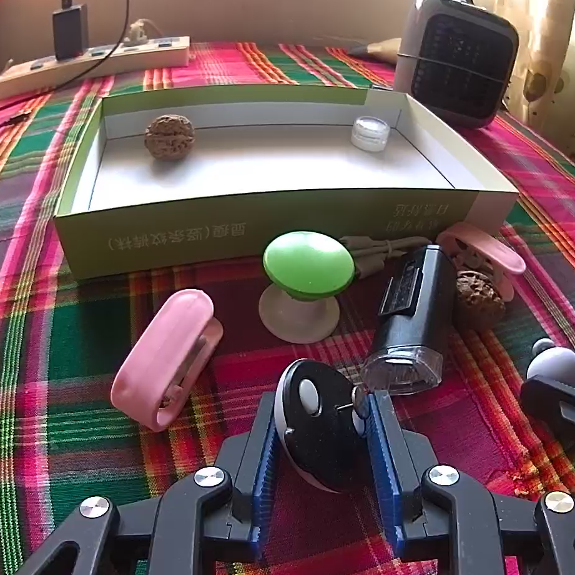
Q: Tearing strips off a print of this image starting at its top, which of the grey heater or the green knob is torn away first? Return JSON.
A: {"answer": "the grey heater"}
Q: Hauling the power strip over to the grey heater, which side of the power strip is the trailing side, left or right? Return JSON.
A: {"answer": "left"}
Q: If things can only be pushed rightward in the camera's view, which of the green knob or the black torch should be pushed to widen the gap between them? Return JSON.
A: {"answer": "the black torch"}
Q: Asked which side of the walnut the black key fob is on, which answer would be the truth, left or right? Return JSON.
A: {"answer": "right"}
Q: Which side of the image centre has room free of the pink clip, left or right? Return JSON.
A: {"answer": "right"}
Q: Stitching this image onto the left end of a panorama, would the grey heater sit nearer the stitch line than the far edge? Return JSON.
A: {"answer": "yes"}
